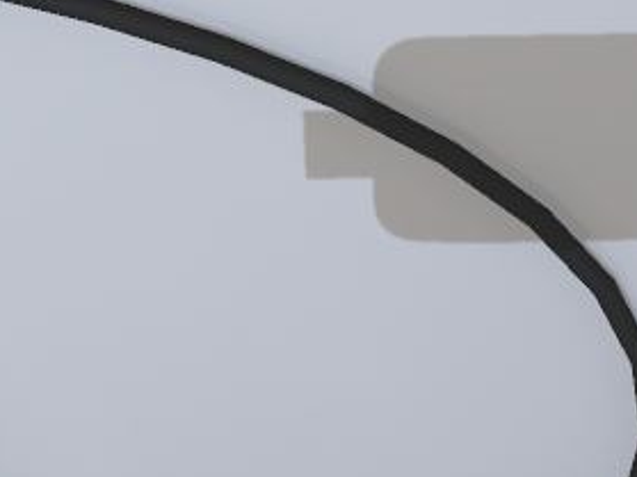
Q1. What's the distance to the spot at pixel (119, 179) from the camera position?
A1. 215 mm.

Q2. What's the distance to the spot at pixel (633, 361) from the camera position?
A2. 240 mm.

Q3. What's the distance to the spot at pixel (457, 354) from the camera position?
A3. 240 mm.

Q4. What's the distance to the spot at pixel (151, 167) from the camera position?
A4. 214 mm.

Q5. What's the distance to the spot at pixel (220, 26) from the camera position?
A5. 203 mm.

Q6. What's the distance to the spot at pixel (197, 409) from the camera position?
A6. 241 mm.

